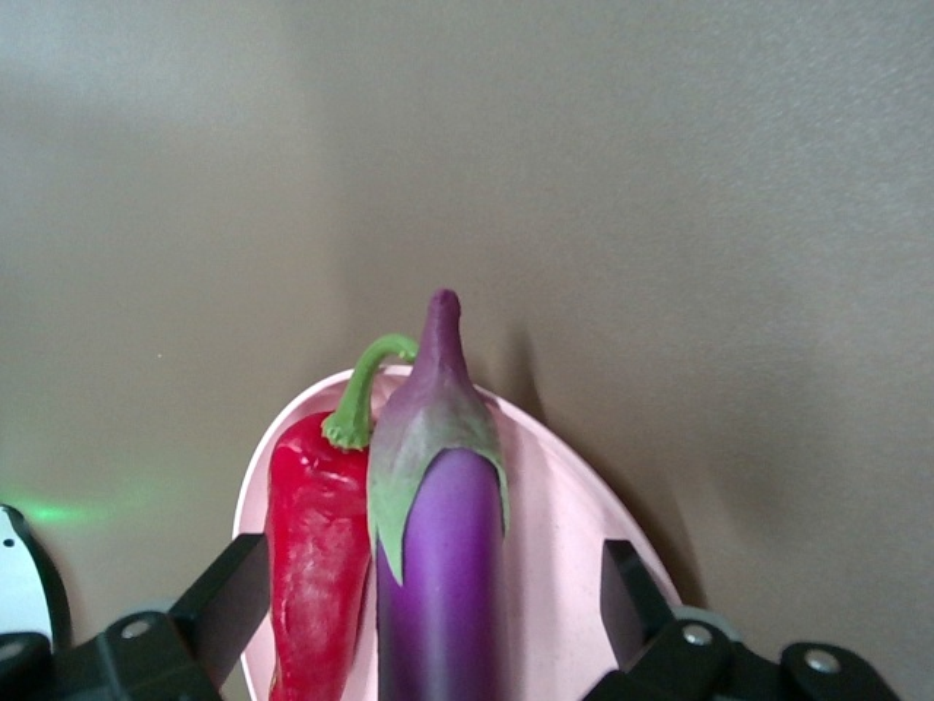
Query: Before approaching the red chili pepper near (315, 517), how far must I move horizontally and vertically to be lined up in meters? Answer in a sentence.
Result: Aiming the tool tip at the red chili pepper near (315, 517) without moving forward requires 0.043 m left and 0.005 m up.
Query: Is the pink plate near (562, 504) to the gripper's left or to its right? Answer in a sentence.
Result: Relative to the end effector, the pink plate near (562, 504) falls on the right.
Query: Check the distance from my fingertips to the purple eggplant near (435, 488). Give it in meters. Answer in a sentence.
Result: The gap from the gripper tips to the purple eggplant near (435, 488) is around 0.041 m.
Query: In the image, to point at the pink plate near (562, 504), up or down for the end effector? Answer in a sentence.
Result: From the wrist cam's viewpoint, getting the tool on the pink plate near (562, 504) means going up.
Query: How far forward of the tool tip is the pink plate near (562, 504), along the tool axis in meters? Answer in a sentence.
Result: Projected onto the approach axis, the distance from the fingertips to the pink plate near (562, 504) comes to 0.011 m.
